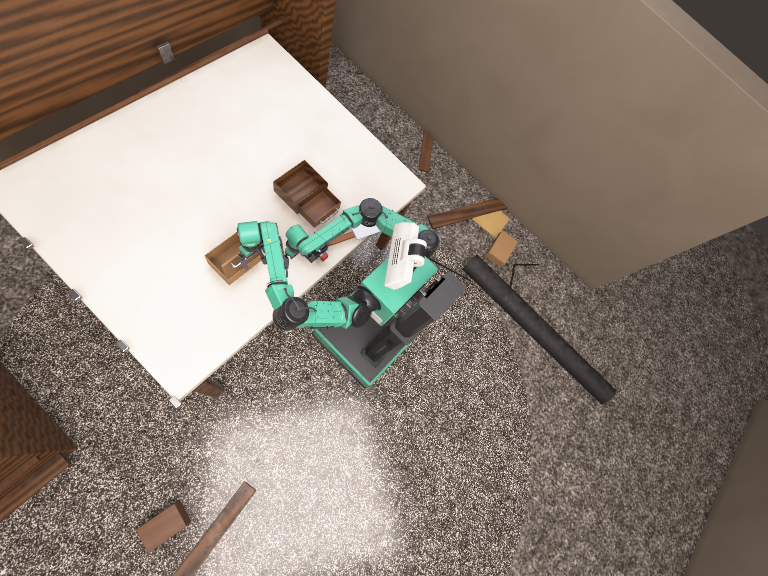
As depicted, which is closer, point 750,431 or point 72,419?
point 72,419

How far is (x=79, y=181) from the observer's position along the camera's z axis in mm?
1634

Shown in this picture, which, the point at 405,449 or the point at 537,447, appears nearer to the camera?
the point at 405,449

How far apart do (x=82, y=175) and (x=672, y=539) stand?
12.412 ft

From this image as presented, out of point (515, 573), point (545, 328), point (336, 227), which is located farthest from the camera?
point (545, 328)

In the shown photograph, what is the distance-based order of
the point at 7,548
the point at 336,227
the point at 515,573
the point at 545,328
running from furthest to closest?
the point at 545,328
the point at 515,573
the point at 7,548
the point at 336,227

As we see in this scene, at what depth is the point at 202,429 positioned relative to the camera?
6.831ft

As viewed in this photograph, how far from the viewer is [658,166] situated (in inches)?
80.40

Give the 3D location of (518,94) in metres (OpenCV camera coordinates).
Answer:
(0.788, -1.133, 2.312)

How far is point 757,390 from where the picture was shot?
2994mm

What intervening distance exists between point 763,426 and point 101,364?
166.72 inches

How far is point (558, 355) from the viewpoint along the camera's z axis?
8.692 ft

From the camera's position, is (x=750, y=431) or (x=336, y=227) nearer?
(x=336, y=227)

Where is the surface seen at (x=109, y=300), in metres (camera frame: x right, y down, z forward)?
(-1.058, 0.048, 1.521)

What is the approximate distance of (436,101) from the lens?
2.77 m

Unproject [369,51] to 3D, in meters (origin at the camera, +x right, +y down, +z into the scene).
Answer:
(-0.106, -1.731, 2.889)

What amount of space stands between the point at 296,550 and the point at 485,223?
7.657 ft

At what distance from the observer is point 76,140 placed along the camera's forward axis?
5.523 ft

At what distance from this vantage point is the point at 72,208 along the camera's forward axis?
5.231 ft

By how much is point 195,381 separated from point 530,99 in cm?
226.7

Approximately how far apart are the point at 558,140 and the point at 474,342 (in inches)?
52.29

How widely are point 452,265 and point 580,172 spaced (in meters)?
0.96

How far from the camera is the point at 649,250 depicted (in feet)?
7.84
